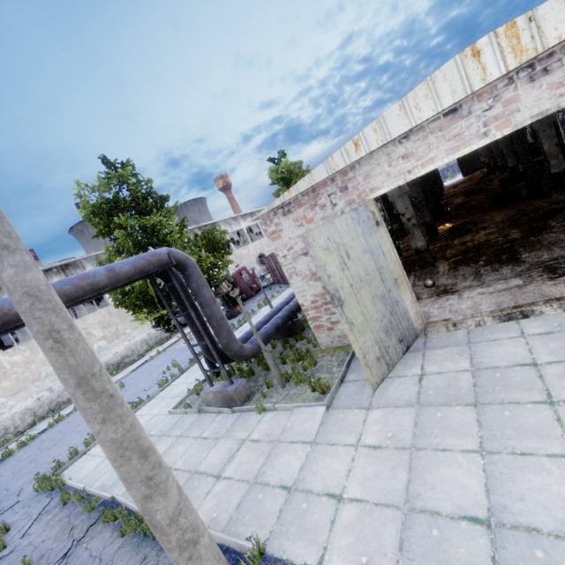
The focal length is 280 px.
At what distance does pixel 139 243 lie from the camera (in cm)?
917

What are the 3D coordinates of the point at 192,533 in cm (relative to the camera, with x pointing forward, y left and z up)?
(363, 116, -323)

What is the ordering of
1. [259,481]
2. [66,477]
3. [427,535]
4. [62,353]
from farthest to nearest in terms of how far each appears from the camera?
[66,477] → [259,481] → [427,535] → [62,353]

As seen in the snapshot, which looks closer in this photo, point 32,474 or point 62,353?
point 62,353

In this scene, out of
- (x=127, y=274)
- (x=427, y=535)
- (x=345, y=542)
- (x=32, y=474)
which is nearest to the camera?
(x=427, y=535)

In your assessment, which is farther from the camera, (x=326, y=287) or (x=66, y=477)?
(x=66, y=477)

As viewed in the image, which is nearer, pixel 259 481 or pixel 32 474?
pixel 259 481

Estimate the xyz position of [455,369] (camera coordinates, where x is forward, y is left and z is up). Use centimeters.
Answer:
(600, -367, -185)

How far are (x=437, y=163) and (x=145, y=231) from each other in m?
9.21

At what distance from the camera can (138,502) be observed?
341cm

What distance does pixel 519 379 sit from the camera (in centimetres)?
504

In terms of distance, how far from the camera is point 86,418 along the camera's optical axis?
3.26m

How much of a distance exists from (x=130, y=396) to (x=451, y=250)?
18.1m

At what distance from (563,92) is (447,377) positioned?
5.77 metres

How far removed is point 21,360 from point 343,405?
23.5 m

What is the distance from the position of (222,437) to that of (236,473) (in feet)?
5.37

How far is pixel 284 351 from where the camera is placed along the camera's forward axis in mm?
11273

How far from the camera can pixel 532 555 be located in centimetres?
294

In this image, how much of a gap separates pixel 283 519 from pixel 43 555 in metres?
6.22

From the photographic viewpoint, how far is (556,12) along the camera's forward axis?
4738 millimetres

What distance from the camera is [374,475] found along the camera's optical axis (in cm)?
459

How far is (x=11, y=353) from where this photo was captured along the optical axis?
63.1 ft

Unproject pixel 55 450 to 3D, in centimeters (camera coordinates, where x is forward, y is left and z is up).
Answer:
(1271, 1023, -757)
